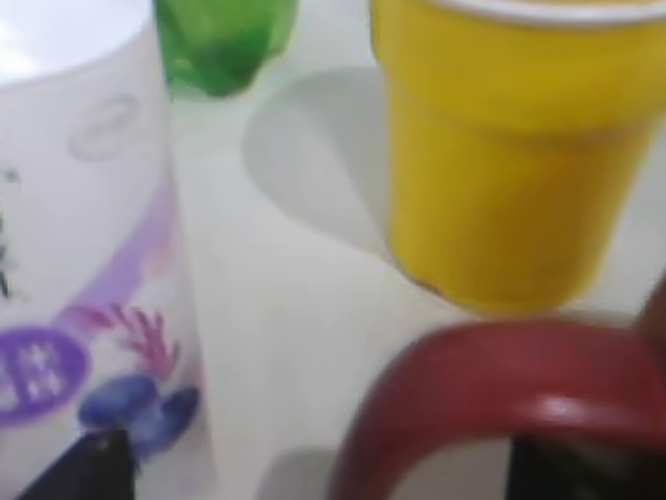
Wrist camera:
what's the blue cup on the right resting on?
it's yellow, on a white surface
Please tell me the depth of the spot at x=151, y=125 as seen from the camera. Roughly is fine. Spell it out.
Eleven centimetres.
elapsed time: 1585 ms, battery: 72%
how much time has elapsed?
the elapsed time is 1585 ms.
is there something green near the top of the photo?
yes, there's a shiny green object at the top edge.
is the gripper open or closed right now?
can't tell from this view
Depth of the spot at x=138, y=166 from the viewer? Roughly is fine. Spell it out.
Eleven centimetres.
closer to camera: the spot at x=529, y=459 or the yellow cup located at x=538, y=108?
The spot at x=529, y=459.
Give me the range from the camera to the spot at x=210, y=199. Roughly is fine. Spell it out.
Twenty-two centimetres.
